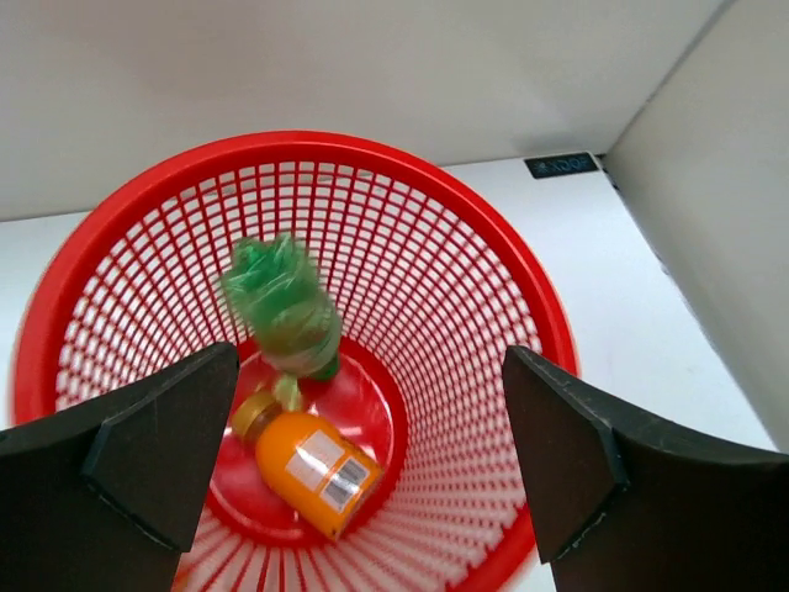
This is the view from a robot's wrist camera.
left/right shift for the orange bottle located at (318,471) (cm) = 4.1 to the left
claw tip to the green bottle located at (269,284) distance (cm) = 17.1
forward reach from fingertips to the orange bottle located at (318,471) (cm) = 3.8
